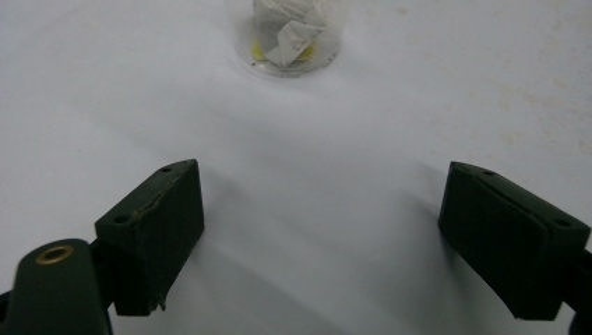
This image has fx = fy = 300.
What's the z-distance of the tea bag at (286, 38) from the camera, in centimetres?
About 12.1 cm.
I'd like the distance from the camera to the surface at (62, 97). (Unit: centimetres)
About 12.5 cm.
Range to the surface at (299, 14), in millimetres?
About 113 mm.
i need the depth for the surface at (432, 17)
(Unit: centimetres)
About 14.8 cm.
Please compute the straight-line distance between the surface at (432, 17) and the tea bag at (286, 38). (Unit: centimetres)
About 7.9 cm.
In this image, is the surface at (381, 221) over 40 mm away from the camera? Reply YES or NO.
YES.
